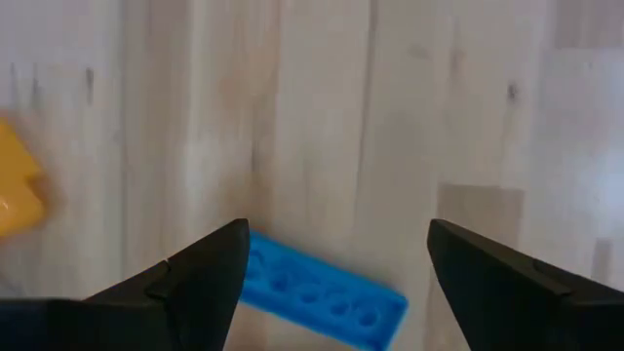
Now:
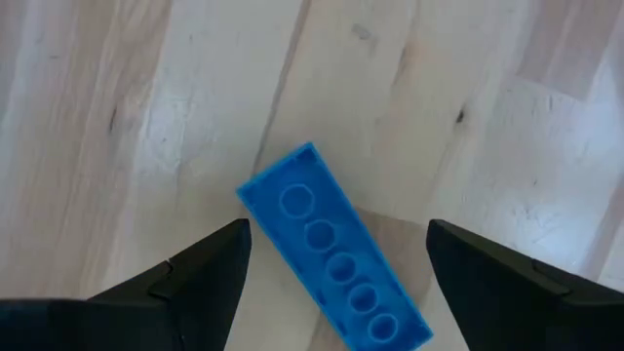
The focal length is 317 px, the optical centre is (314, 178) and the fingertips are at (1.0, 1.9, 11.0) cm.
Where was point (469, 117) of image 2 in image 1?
[518, 91]
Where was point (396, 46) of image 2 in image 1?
[445, 54]
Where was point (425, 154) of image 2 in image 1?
[489, 129]
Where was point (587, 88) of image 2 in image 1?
out of view
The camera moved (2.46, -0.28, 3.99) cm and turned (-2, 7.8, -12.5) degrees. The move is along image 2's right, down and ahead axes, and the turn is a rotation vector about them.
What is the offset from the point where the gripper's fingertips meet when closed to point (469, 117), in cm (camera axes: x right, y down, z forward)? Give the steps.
In image 1: (518, 91)
Lens distortion: small
With the camera's turn undone = (518, 91) rotated by (2, -7.8, 12.5) degrees = (477, 125)
Parallax in x = 477 - 469 = 8 px, too small to triangulate
Depth ≈ 13.5 cm
Right of the camera = (x - centre x) · depth / focal length = (469 - 314) · 13.5 / 317 = 6.6 cm
Down from the camera = (y - centre y) · depth / focal length = (117 - 178) · 13.5 / 317 = -2.6 cm
From the fingertips = (right, down, depth) - fingertips = (6.6, -2.6, 13.5) - (1.0, 1.9, 11.0) = (5.6, -4.5, 2.5) cm
Is that point where the fingertips would close? no
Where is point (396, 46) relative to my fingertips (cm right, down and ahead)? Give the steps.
In image 1: (445, 54)
Lens distortion: small
With the camera's turn undone = (445, 54) rotated by (2, -7.8, 12.5) degrees = (422, 73)
Parallax in y = 73 - 46 = 27 px
Pixels from centre = 73 - 178 = -105 px
Depth = (focal length · move down - pixels from centre · move ahead) / parallax = (317 · (-0.28) - (-105) · 3.99) / 27 = (-88.76 - (-418.95)) / 27 = 330.19 / 27 = 12.2 cm
Right of the camera = (x - centre x) · depth / focal length = (396 - 314) · 12.2 / 317 = 3.2 cm
Down from the camera = (y - centre y) · depth / focal length = (46 - 178) · 12.2 / 317 = -5.1 cm
From the fingertips = (right, down, depth) - fingertips = (3.2, -5.1, 12.2) - (1.0, 1.9, 11.0) = (2.2, -7.0, 1.2) cm
Is that point where the fingertips would close? no
